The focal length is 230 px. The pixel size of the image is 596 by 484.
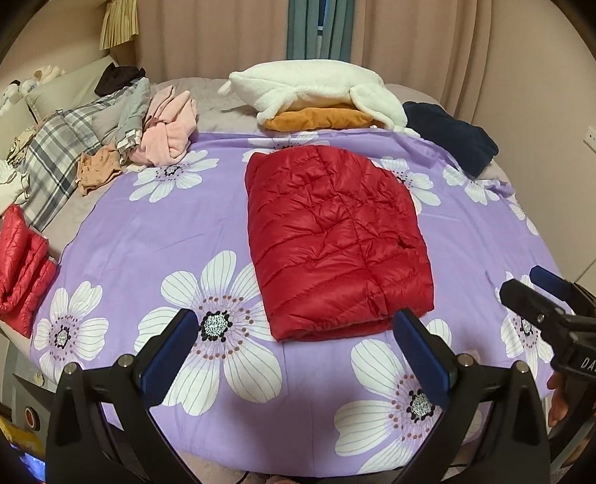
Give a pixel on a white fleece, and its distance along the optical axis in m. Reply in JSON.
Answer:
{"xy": [313, 91], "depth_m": 0.609}

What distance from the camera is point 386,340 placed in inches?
11.34

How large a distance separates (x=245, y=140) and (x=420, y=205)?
524mm

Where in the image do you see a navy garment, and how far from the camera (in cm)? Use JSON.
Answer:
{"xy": [453, 136], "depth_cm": 55.8}

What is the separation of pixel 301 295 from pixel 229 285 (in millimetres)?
148

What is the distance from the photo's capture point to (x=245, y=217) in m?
0.450

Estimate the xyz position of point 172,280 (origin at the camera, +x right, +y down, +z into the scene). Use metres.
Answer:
(-0.205, 0.063, 0.337)

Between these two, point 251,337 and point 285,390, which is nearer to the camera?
point 285,390

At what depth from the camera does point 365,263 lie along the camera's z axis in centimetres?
26.7

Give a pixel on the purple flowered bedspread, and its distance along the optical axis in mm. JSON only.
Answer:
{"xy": [145, 231], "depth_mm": 407}

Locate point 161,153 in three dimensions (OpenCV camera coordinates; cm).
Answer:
(-41.8, -26.9, 58.4)

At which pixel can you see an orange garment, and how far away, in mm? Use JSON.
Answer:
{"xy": [320, 119], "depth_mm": 618}

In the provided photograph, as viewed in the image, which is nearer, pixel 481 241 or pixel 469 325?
pixel 469 325

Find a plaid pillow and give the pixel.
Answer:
(50,159)

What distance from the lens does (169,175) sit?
55.1 centimetres

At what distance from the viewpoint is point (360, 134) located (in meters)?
0.622

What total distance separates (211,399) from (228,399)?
2.3cm

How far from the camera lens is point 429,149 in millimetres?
585

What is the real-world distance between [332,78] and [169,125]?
0.555m

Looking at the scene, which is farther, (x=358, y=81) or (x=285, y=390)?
(x=358, y=81)

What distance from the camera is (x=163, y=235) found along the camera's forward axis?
403mm

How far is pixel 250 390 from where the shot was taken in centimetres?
23.7
